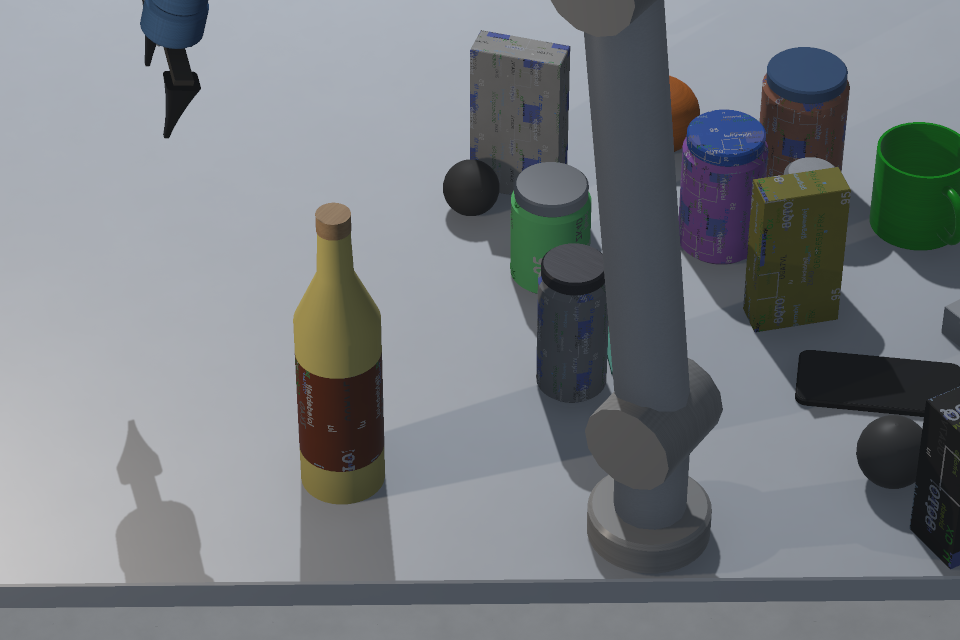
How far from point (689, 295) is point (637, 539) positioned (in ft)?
1.246

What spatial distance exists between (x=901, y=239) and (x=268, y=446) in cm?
67.4

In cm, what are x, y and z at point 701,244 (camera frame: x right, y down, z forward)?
(21.6, -7.4, 292.1)

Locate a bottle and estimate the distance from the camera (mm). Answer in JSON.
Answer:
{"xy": [339, 372], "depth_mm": 2577}

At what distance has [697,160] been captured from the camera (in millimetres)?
2869

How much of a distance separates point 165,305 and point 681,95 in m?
0.568

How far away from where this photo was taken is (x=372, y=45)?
126.83 inches

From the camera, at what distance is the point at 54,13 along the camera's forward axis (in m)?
3.267

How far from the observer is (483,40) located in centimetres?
293.3

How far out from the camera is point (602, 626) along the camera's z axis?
3.783 meters

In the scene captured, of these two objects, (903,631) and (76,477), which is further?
(903,631)

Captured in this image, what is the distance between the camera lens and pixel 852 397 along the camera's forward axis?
277.6 centimetres

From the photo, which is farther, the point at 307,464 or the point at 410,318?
the point at 410,318

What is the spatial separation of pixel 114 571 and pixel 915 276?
2.781ft

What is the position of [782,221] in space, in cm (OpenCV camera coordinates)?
(28.0, -9.1, 277.6)

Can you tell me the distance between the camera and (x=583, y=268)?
2.702m

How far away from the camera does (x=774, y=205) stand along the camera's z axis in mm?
2762

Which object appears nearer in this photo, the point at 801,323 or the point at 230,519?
the point at 230,519
